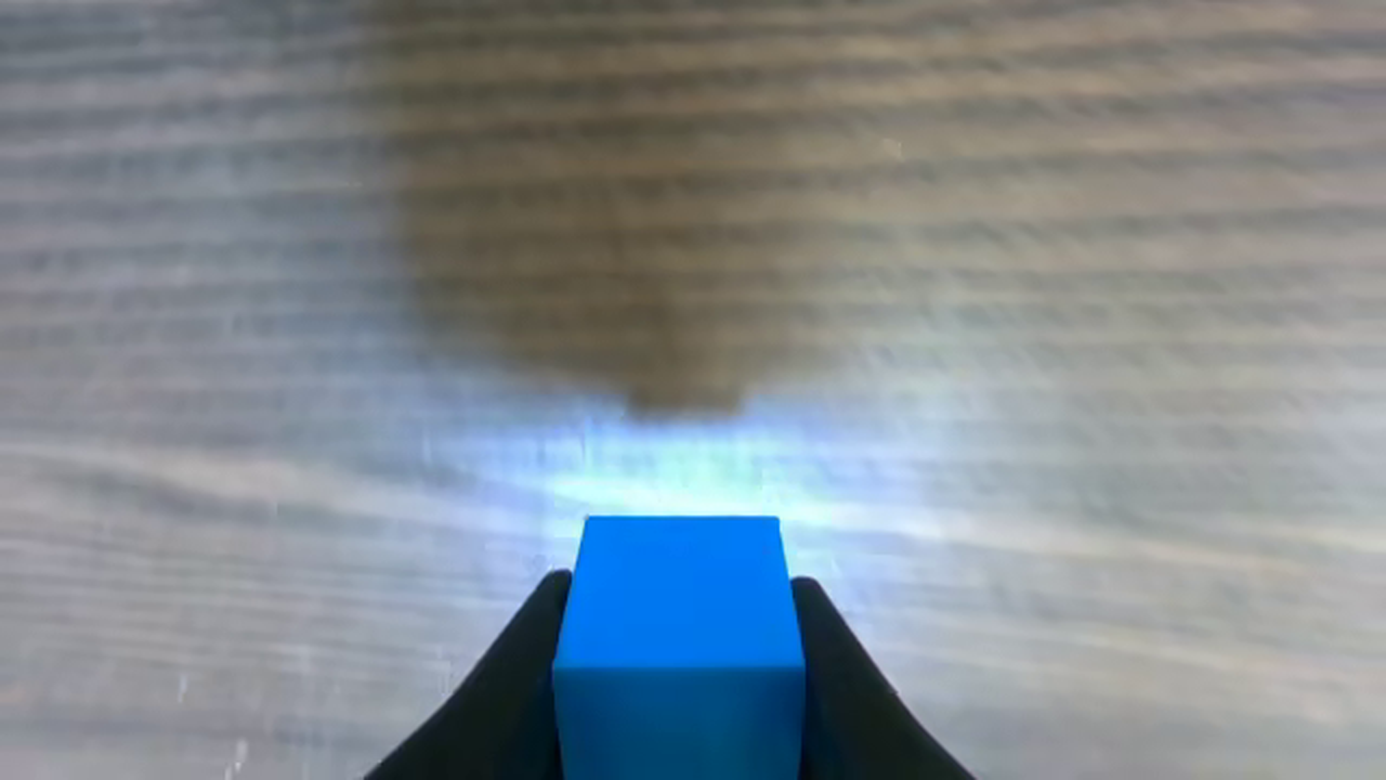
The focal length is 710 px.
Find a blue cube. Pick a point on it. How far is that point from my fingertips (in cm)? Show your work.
Where the fingertips would meet: pixel (691, 615), depth: about 9.9 cm
Blue cube: pixel (681, 651), depth: about 7.4 cm
Forward = object depth - fingertip depth = 7.4 - 9.9 = -2.5 cm
Right of the fingertips: about -0.1 cm
Down from the fingertips: about -0.4 cm
Straight-line distance = sqrt(forward^2 + right^2 + down^2) = sqrt((-2.5)^2 + (-0.1)^2 + (-0.4)^2) = 2.5 cm
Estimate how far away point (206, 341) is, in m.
0.132
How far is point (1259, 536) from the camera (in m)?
0.150
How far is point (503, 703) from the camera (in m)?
0.066
